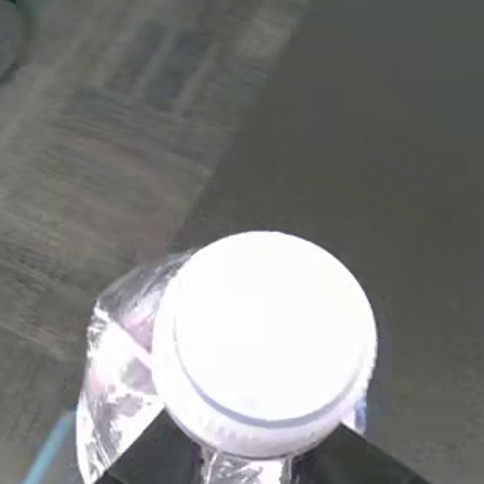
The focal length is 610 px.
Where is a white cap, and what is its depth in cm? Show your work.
Location: (265, 339)
Edge pixels: (230, 454), (297, 238)
Span in pixels = √((297 - 230)² + (454 - 238)²) = 226 px
Actual span ≈ 3.0 cm
Distance from the camera = focal length × actual span / span in pixels = 610 × 3.0 / 226 = 8.1 cm
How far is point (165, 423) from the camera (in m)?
0.090
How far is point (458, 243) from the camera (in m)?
0.282
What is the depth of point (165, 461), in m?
0.077
